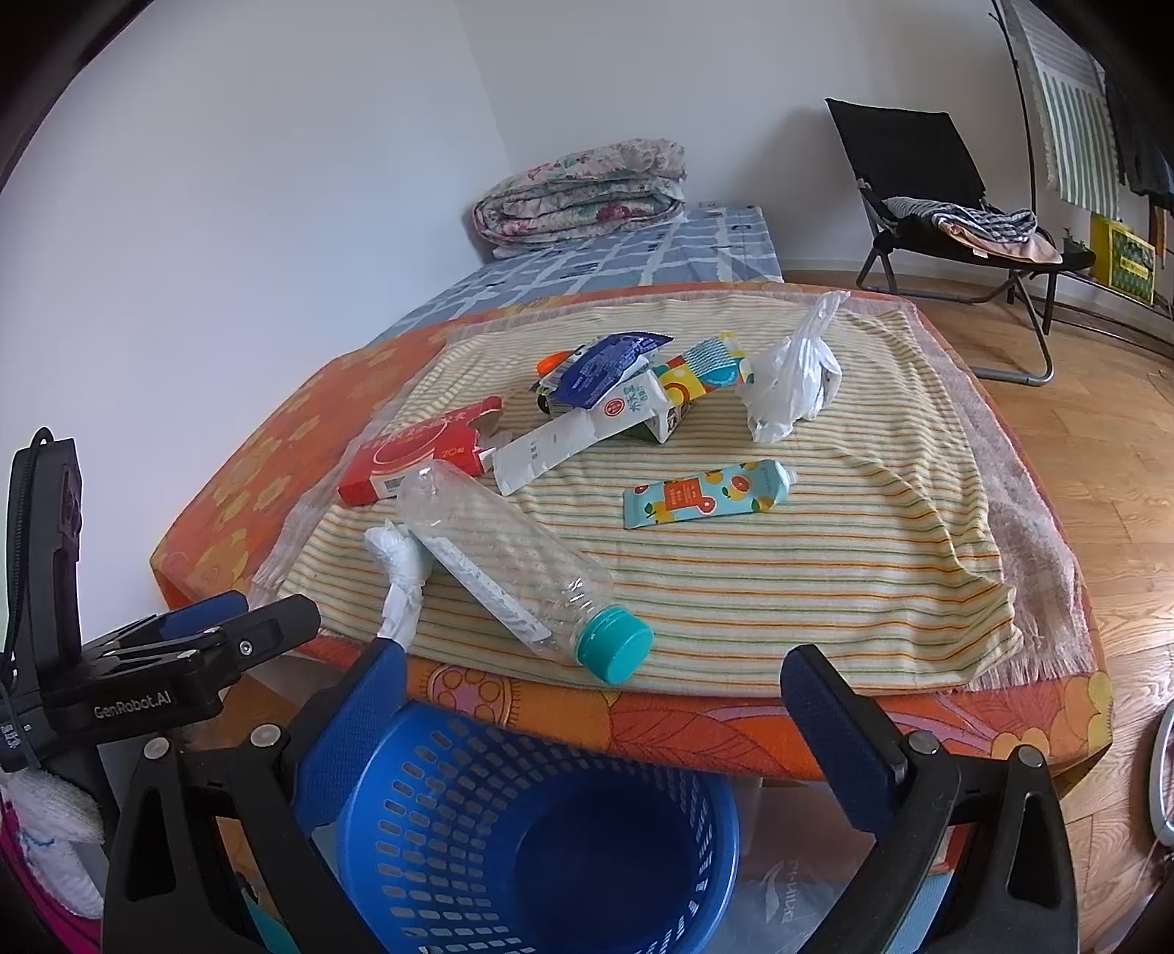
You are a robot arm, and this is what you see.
Prompt: Sanity check: how long is the small tube really?
Response: approximately 4.2 inches

Prompt: What's the distance between the white bag at (x=789, y=390) and the blue basket at (x=529, y=852)?
Response: approximately 20.2 inches

Prompt: Now determine: the blue basket or the white bag, which is farther from the camera?
Response: the blue basket

